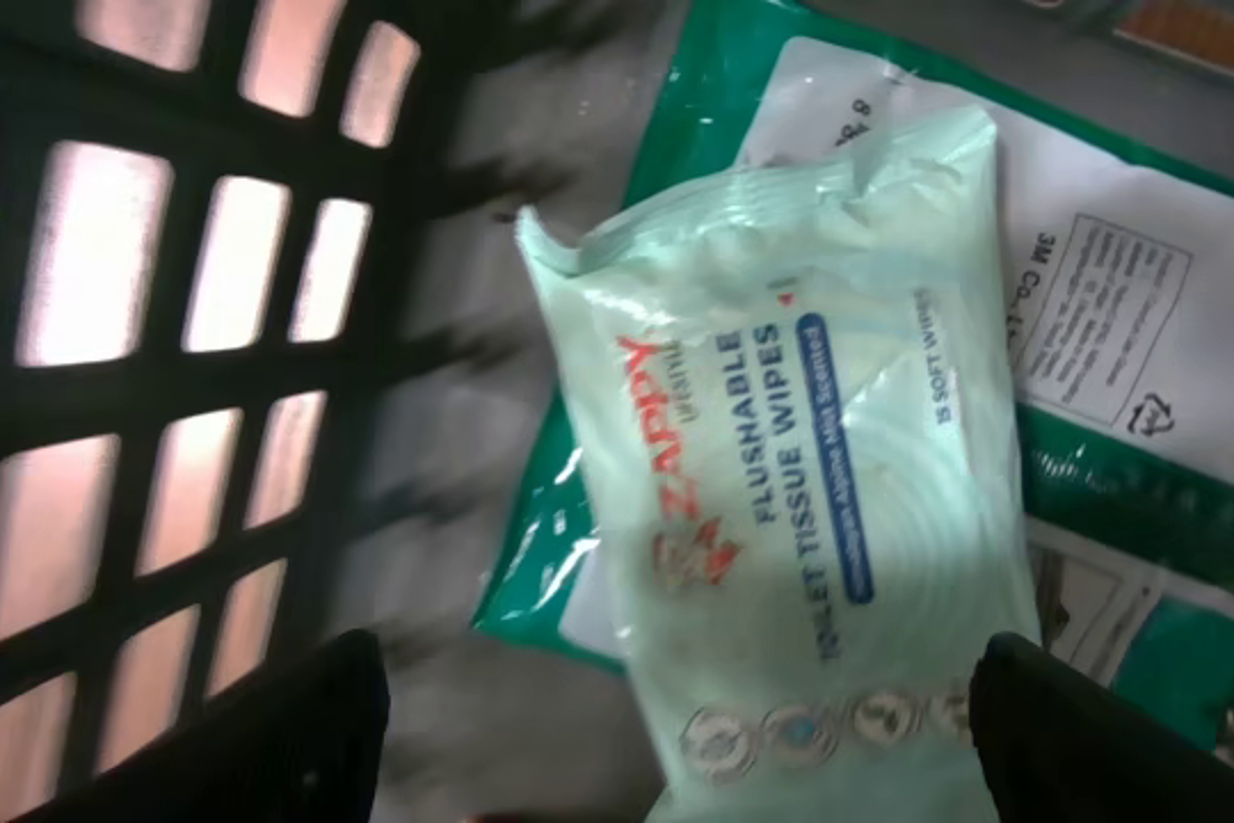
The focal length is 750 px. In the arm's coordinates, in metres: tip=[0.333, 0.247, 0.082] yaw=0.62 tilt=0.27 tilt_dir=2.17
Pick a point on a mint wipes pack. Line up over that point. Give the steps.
Mint wipes pack: pixel (775, 307)
Where the gripper would land: (667, 566)
Gap right in the image ≈ 0.017 m
Gap up in the image ≈ 0.046 m
Image right, in the arm's axes = (cos(yaw), sin(yaw)) = (cos(0.62), sin(0.62)) = (0.814, 0.581)
Image up, in the arm's axes = (-sin(yaw), cos(yaw)) = (-0.581, 0.814)
Move = gap right × image right + gap up × image up = 0.017 × (0.814, 0.581) + 0.046 × (-0.581, 0.814) = (-0.013, 0.047) m
New position = tip + move = (0.333, 0.247) + (-0.013, 0.047) = (0.320, 0.294) m
Distance to move = √((-0.013)² + 0.047²) = 0.049 m
Lined up already (within 0.02 m)? 0.049 ≥ 0.02, so no
